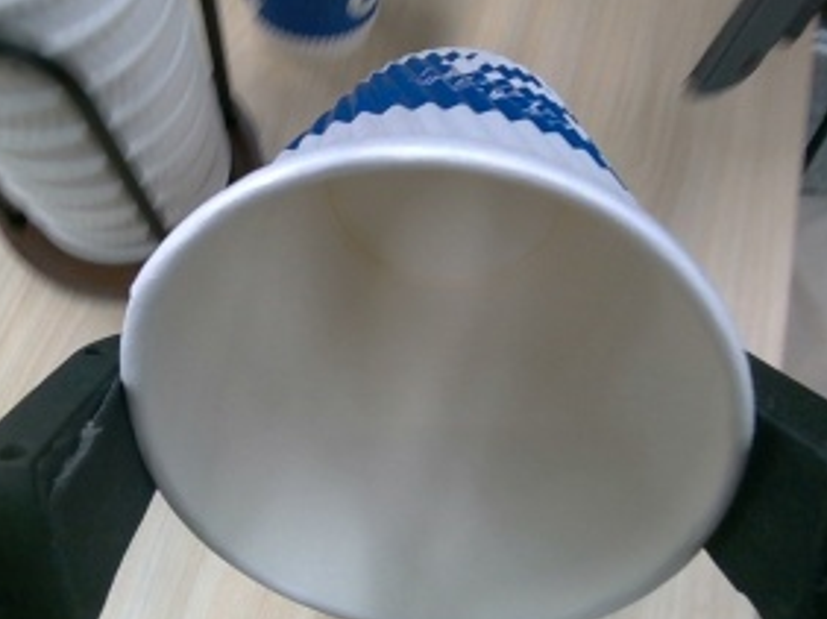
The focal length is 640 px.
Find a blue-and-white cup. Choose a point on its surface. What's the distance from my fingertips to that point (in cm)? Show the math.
Where the fingertips would meet: pixel (395, 365), depth ≈ 11.4 cm
Blue-and-white cup: pixel (315, 7), depth ≈ 25.3 cm
Ahead = object depth − fingertip depth = 25.3 − 11.4 = 13.9 cm
Right of the fingertips ≈ -2.0 cm
Down from the fingertips ≈ -13.3 cm
Distance = √(ahead² + right² + down²) = √(13.9² + (-2.0)² + (-13.3)²) = 19.3 cm
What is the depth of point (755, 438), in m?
0.07
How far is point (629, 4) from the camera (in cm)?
30.6
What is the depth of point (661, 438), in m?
0.09
